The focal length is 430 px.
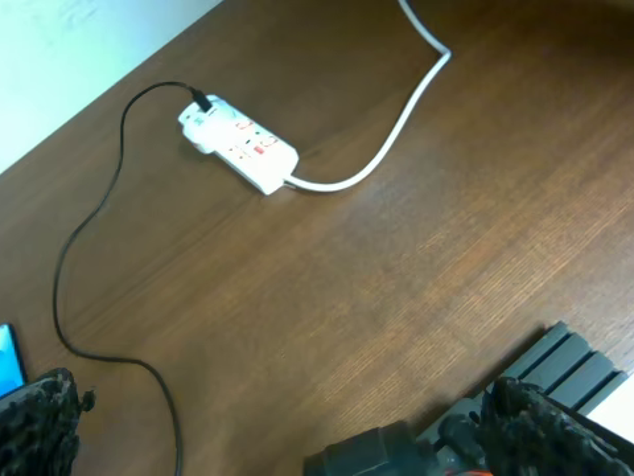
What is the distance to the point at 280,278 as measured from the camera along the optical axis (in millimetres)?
481

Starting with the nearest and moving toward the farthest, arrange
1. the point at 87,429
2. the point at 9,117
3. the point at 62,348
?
1. the point at 87,429
2. the point at 62,348
3. the point at 9,117

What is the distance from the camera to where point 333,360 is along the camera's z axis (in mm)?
424

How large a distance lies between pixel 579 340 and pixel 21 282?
675mm

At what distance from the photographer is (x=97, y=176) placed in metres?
0.642

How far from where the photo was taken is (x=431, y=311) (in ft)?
1.392

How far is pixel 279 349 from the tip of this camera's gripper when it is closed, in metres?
0.359

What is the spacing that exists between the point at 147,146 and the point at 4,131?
0.262 meters

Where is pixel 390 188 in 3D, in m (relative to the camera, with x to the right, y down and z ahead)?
(0.083, -0.057, 0.499)

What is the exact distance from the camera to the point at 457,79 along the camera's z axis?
54.7cm

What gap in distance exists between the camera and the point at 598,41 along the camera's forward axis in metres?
0.521

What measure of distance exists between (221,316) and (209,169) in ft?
0.711

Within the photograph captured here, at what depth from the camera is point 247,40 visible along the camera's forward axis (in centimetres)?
69.9

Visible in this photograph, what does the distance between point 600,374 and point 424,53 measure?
1.405ft

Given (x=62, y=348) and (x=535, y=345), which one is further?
(x=62, y=348)

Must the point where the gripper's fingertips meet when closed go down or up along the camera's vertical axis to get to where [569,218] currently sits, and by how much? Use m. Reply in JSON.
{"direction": "up", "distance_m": 0.053}

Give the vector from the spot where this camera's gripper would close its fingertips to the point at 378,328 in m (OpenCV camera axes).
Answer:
(0.067, 0.055, 0.334)

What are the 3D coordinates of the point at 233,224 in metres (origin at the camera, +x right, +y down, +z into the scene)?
(-0.106, -0.017, 0.533)

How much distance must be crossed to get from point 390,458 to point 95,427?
0.367 meters

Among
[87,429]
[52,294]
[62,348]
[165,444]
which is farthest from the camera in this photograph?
[52,294]

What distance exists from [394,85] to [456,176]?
0.543 feet

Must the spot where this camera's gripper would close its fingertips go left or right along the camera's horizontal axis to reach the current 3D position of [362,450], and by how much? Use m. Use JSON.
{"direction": "right", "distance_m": 0.033}

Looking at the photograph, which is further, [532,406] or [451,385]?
[451,385]

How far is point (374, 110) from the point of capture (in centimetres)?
55.9

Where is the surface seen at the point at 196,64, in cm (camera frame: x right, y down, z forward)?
(-20.4, -29.2, 70.6)

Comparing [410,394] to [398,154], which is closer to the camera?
[410,394]

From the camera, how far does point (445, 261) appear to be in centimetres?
44.4
